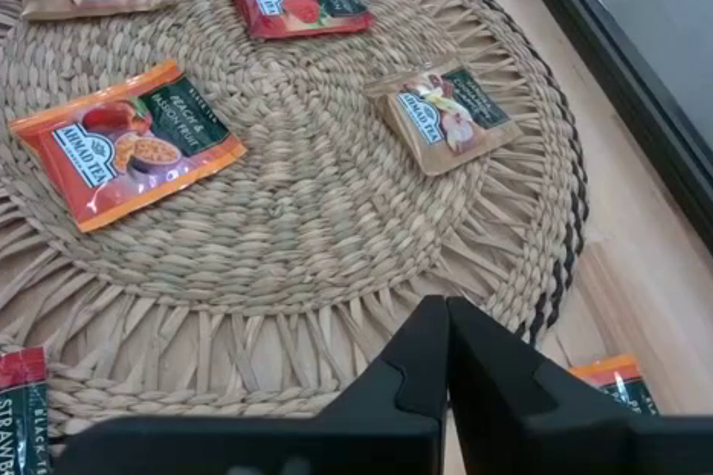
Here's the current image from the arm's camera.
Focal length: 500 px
**From the camera's view, which of right or left makes the statement 'the beige sachet at (451, 124) lies to the ___ of the orange tea sachet at (132, 141)' untrue?**
left

**Is it wrong to say that the orange tea sachet at (132, 141) sits right of the beige sachet at (451, 124) from the camera's point of view?**
yes

